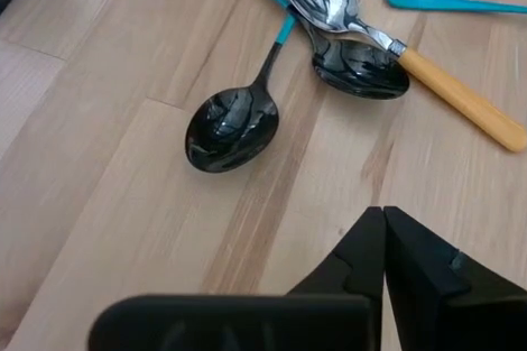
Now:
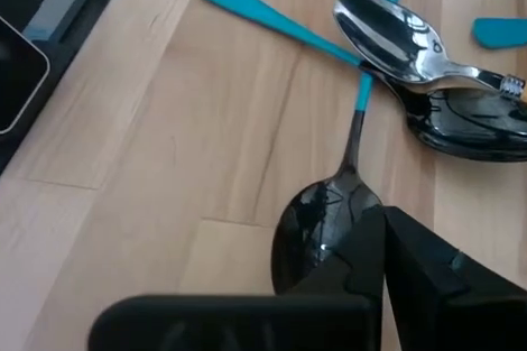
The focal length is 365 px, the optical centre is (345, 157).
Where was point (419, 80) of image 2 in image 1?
[331, 28]
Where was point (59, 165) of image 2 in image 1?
[35, 35]
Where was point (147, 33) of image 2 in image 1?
out of view
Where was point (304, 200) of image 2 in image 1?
[223, 99]
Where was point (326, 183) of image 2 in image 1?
[242, 90]
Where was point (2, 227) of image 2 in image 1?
out of view
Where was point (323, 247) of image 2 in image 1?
[224, 127]
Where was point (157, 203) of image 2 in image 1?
[112, 79]
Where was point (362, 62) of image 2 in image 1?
[289, 5]
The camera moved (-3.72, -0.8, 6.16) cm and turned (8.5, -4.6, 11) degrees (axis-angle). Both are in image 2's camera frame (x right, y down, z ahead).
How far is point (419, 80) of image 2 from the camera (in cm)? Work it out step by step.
In image 1: (331, 28)
Lens distortion: small
Without the rotation = (331, 28) rotated by (-8.5, 4.6, -11) degrees = (342, 88)
Shift in x = 342 − 419 = -77 px
Pixels from centre = 342 − 345 = -3 px
Depth = (focal length × move right − pixels from centre × move ahead) ÷ shift = (365 × (-3.72) − (-3) × 6.16) ÷ (-77) = (-1357.8 − (-18.48)) ÷ (-77) = -1339.32 ÷ (-77) = 17.4 cm
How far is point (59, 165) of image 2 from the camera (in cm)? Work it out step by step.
In image 1: (35, 35)
Lens distortion: small
Without the rotation = (35, 35) rotated by (-8.5, 4.6, -11) degrees = (78, 151)
Shift in x = 78 − 59 = 19 px
Pixels from centre = 78 − 345 = -267 px
Depth = (focal length × move right − pixels from centre × move ahead) ÷ shift = (365 × (-3.72) − (-267) × 6.16) ÷ 19 = (-1357.8 − (-1644.72)) ÷ 19 = 286.92 ÷ 19 = 15.1 cm
